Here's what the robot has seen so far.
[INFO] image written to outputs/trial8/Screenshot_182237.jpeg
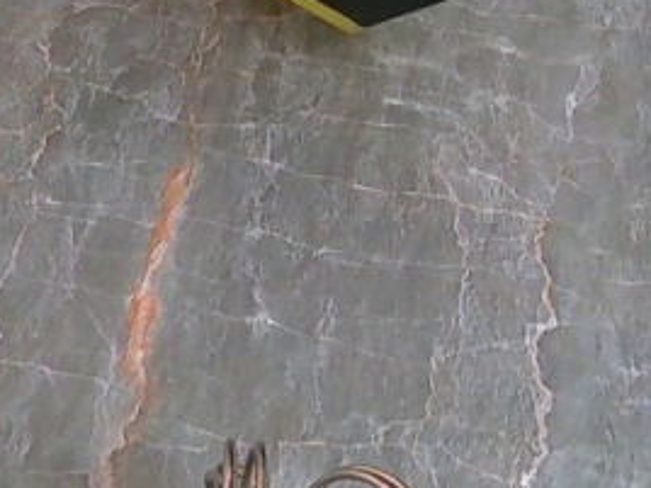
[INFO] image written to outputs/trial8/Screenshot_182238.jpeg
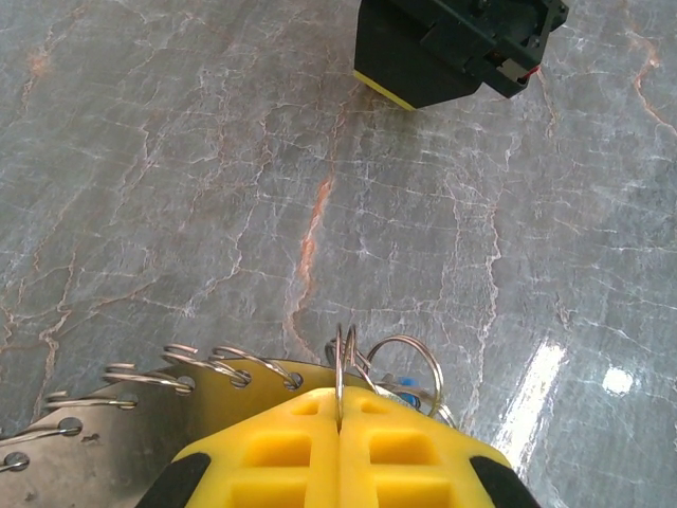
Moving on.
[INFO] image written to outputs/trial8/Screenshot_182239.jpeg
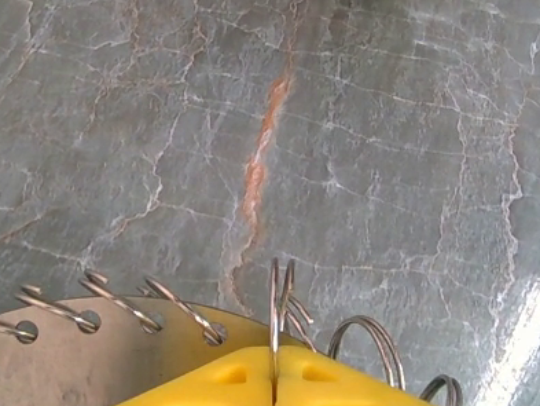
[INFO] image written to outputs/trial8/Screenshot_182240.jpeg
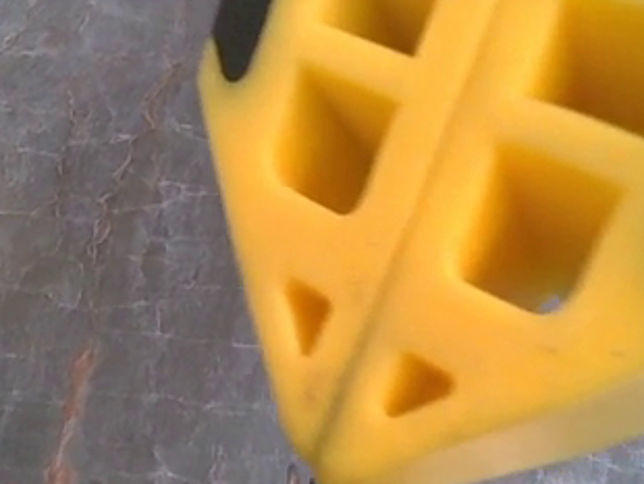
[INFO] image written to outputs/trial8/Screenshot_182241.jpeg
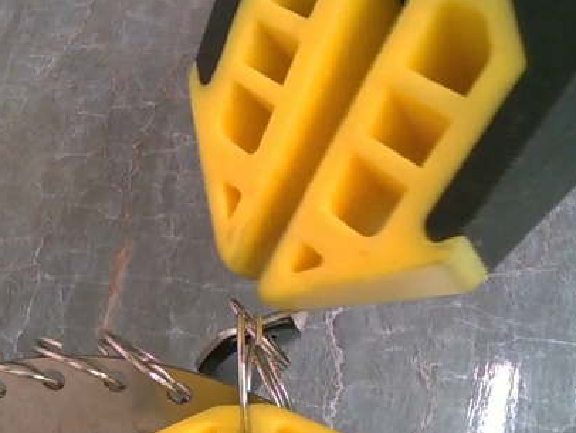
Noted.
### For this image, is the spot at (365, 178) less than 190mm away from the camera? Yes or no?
Yes

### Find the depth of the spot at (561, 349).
220mm

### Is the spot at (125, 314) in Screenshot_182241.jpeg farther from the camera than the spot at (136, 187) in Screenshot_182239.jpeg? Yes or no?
Yes

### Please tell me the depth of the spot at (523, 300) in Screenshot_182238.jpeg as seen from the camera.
184mm

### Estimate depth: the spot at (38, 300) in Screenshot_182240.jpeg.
219mm

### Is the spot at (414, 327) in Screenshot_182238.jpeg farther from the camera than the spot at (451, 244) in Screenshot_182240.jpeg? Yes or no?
Yes

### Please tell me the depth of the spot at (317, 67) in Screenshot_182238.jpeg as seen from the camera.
235mm

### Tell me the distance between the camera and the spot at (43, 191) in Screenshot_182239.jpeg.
163mm

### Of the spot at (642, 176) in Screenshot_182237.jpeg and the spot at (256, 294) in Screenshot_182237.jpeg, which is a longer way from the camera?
The spot at (642, 176) in Screenshot_182237.jpeg

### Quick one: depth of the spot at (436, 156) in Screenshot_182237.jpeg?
229mm

